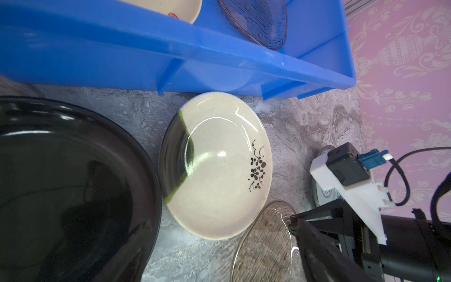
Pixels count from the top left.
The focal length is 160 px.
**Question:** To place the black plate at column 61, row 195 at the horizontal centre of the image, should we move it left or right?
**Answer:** right

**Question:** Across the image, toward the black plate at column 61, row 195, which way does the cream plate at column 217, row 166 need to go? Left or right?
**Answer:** left

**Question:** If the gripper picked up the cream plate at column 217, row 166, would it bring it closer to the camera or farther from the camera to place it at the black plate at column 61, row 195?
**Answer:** closer

